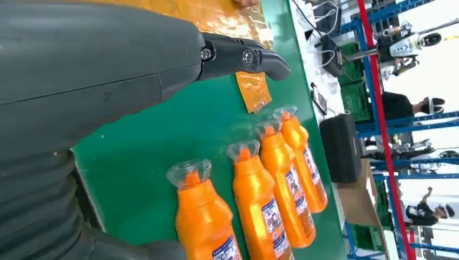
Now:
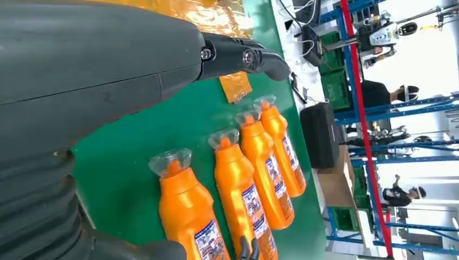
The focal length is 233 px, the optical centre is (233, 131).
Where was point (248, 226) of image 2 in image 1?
[267, 244]
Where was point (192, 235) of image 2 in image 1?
[210, 252]
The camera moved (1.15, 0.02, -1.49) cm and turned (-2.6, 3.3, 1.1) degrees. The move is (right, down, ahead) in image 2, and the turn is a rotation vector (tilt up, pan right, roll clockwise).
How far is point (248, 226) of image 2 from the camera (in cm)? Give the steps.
In image 1: (267, 244)
Lens distortion: small
Without the rotation = (267, 244) rotated by (2.6, -3.3, -1.1) degrees = (255, 230)
Parallax in x = 255 - 248 = 7 px, too small to triangulate
Estimated depth ≈ 38.5 cm
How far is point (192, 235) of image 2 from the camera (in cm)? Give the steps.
In image 1: (210, 252)
Lens distortion: small
Without the rotation = (210, 252) rotated by (2.6, -3.3, -1.1) degrees = (199, 240)
Parallax in x = 199 - 192 = 7 px, too small to triangulate
Estimated depth ≈ 30.1 cm
